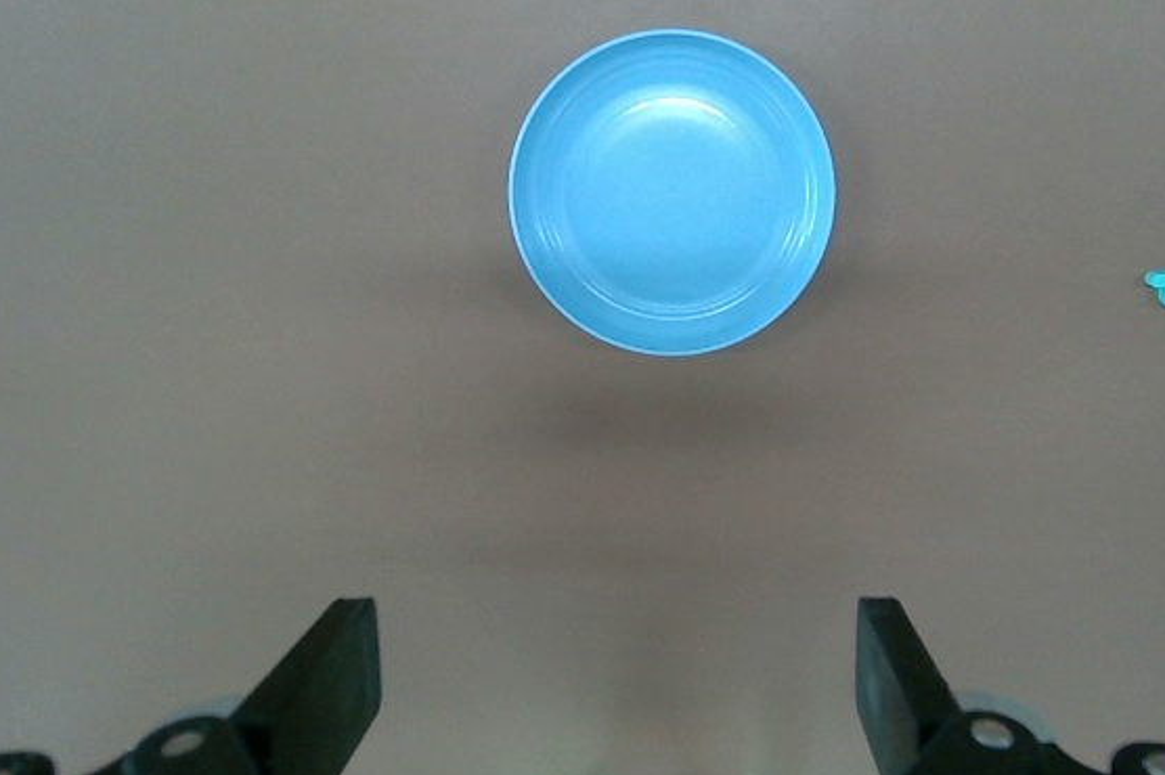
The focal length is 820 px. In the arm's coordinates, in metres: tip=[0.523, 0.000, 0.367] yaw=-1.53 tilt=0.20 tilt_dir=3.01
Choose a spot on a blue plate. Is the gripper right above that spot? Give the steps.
Blue plate: pixel (669, 193)
Going straight down, the gripper lands at: (673, 242)
Error right in the picture ≈ -0.002 m
Error up in the picture ≈ 0.031 m
Picture right, in the arm's axes = (cos(yaw), sin(yaw)) = (cos(-1.53), sin(-1.53)) = (0.041, -0.999)
Picture up, in the arm's axes = (-sin(yaw), cos(yaw)) = (0.999, 0.041)
Move = error right × picture right + error up × picture up = -0.002 × (0.041, -0.999) + 0.031 × (0.999, 0.041) = (0.031, 0.003) m
New position = tip + move = (0.523, 0.000) + (0.031, 0.003) = (0.554, 0.003) m
Length of the move = √(0.031² + 0.003²) = 0.031 m
Lined up (within 0.02 m)? 0.031 ≥ 0.02, so no
